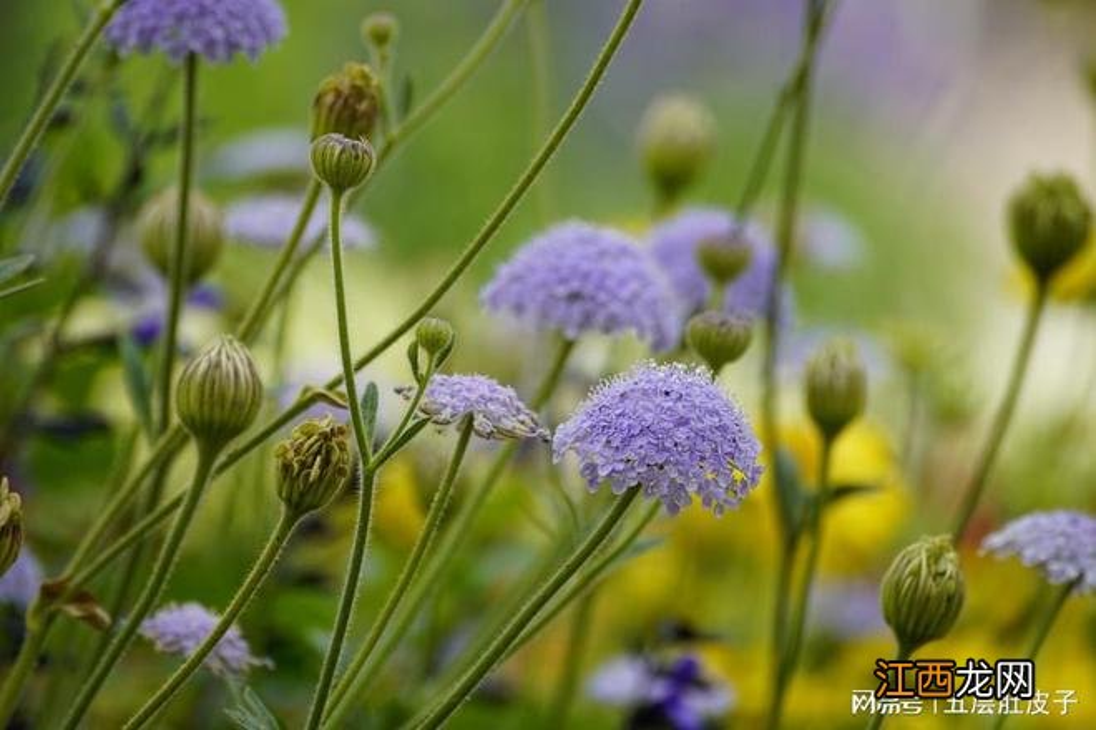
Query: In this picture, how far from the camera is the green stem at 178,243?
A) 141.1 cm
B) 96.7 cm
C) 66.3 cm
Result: C
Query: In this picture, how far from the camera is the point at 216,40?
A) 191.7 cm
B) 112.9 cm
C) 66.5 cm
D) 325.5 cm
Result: C
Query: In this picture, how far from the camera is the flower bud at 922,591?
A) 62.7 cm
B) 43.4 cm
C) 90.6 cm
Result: A
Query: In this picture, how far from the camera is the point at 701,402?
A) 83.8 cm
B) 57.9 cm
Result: B
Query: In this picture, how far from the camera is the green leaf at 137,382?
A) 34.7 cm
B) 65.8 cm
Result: B
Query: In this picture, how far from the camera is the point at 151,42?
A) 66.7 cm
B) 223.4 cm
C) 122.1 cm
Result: A
